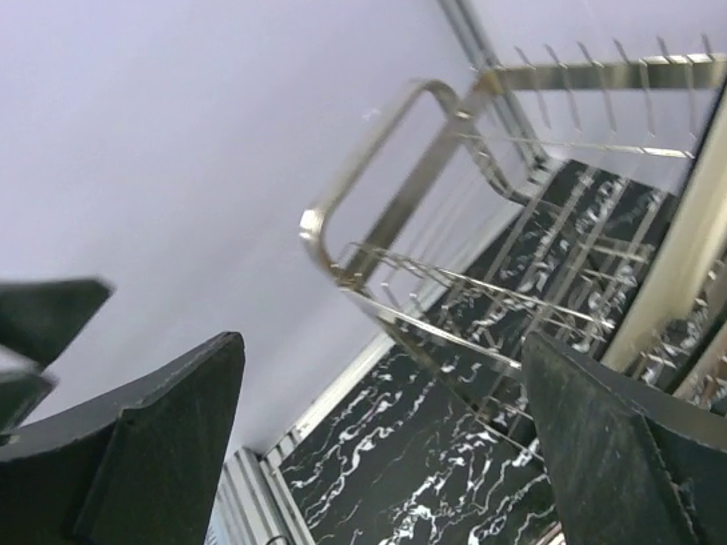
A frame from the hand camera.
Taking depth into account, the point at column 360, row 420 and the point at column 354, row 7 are 58.5cm apart.
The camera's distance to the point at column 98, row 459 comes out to 7.8cm.
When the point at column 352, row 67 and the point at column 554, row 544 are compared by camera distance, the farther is the point at column 352, row 67.
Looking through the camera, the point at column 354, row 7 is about 67.4cm away.
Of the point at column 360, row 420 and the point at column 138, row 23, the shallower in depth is the point at column 138, row 23.
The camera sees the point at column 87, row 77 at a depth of 57.8cm.
